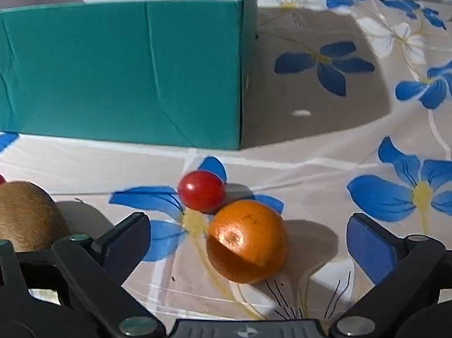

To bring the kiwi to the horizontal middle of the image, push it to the right.
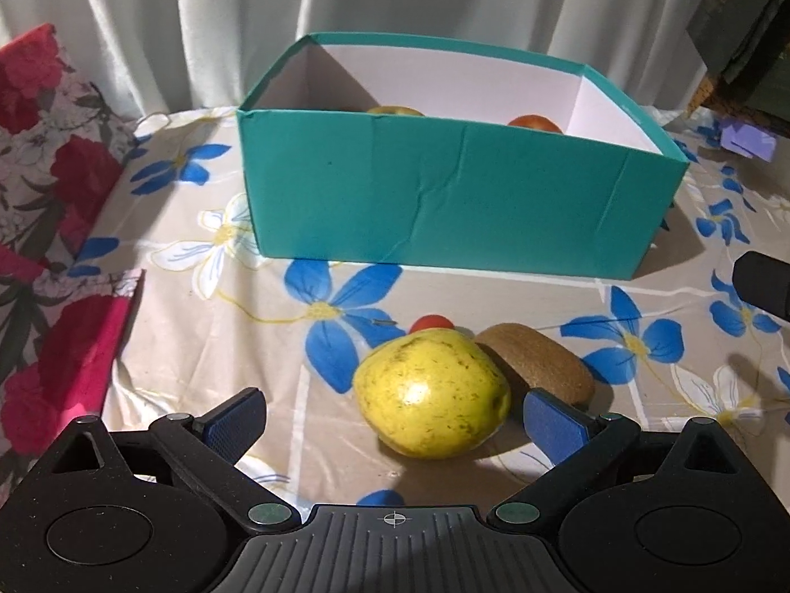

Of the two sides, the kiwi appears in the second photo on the right.
